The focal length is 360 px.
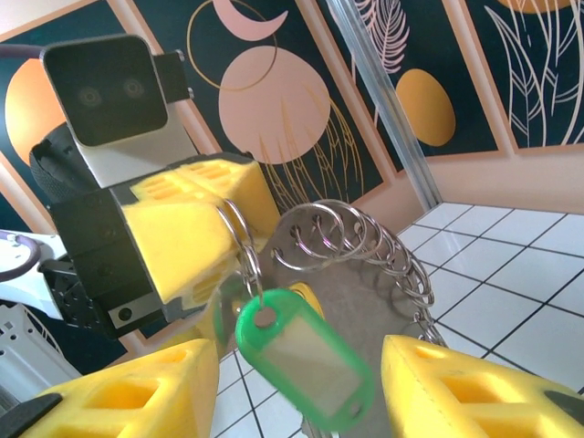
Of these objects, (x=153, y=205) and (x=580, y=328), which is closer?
(x=153, y=205)

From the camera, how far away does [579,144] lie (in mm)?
543

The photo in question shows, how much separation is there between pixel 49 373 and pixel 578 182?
79.7cm

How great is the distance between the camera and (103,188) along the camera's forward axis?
6.17 inches

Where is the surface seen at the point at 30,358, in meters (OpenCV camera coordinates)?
(-0.295, 0.153, 0.402)

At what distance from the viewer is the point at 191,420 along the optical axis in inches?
2.86

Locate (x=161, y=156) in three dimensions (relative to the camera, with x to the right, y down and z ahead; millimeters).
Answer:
(-63, -32, 176)

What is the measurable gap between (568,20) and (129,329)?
2.030 ft

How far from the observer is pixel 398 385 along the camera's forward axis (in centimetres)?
8.1

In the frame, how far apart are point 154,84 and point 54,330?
73.6 cm

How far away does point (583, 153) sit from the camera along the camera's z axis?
1.790ft

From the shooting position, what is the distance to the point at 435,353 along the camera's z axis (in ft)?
0.258

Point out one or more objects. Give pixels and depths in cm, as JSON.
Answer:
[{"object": "dangling bright green-headed key", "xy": [306, 359], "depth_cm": 9.8}]

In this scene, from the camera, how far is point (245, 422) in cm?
55.3

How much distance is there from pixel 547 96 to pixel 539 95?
1.1cm

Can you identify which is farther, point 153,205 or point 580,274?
point 580,274

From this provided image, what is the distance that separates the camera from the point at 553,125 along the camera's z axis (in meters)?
0.561
